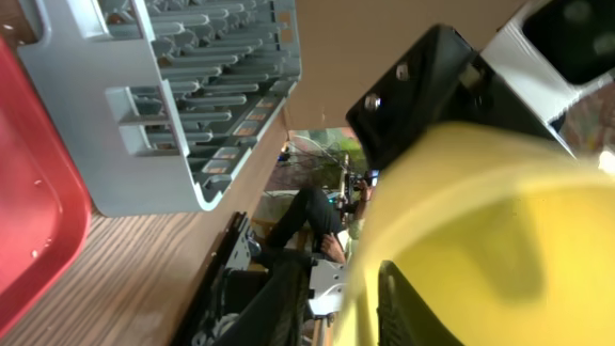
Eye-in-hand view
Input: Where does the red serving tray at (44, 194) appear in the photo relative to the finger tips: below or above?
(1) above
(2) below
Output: (1) above
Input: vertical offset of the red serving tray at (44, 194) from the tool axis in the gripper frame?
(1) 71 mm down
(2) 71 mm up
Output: (1) 71 mm down
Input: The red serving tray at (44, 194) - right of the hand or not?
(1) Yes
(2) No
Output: (2) No
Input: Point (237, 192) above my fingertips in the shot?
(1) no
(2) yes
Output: (2) yes
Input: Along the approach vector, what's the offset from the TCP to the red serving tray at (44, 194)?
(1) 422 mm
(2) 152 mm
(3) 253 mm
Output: (2) 152 mm
